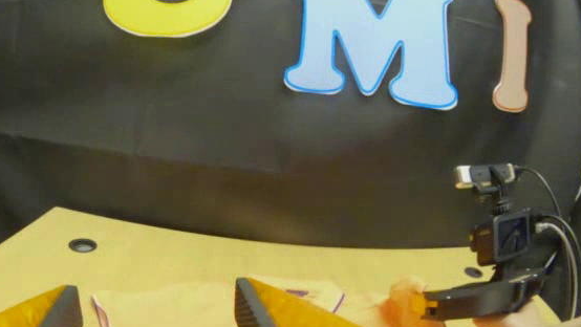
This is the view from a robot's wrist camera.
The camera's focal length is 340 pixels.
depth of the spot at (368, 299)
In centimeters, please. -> 58.7 cm
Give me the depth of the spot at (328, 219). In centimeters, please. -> 77.4 cm
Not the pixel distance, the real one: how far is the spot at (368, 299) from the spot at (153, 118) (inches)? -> 24.1 in
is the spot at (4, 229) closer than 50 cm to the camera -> nope
